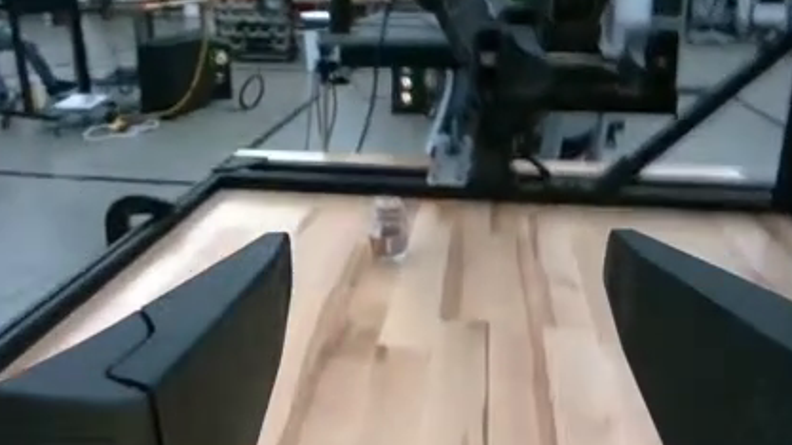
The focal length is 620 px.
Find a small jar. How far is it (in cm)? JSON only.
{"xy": [386, 231], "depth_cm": 63.0}
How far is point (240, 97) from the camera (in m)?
5.207
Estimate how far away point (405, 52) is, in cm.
124.8
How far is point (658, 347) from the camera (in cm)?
9.0
